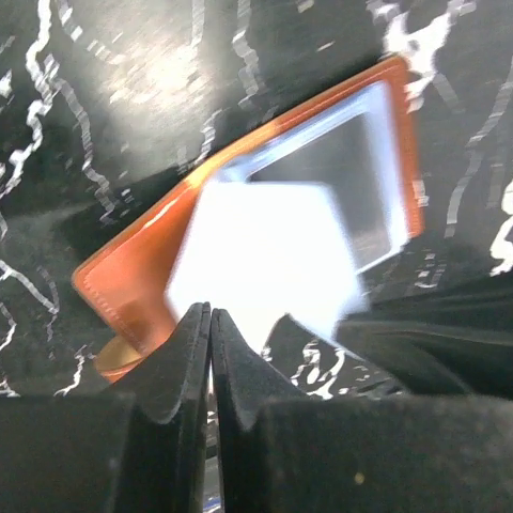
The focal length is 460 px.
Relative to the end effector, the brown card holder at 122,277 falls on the left.
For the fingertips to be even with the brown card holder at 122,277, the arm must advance 4 cm.
